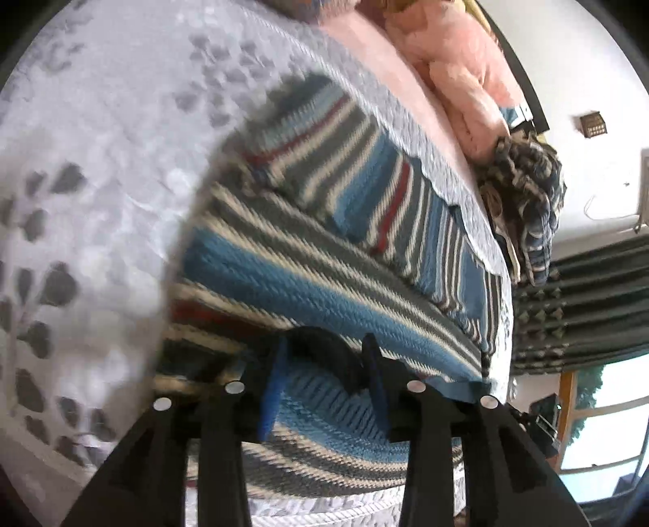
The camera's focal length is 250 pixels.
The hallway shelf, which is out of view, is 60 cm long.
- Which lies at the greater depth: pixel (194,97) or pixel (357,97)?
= pixel (357,97)
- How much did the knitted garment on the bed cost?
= I can't tell its price from the photo.
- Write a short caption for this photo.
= Robot gripper over striped knitwear on a bed
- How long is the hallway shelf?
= The hallway shelf is 60 cm long.
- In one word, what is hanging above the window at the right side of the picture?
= Curtain
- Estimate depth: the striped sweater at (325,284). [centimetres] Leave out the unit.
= 17.8
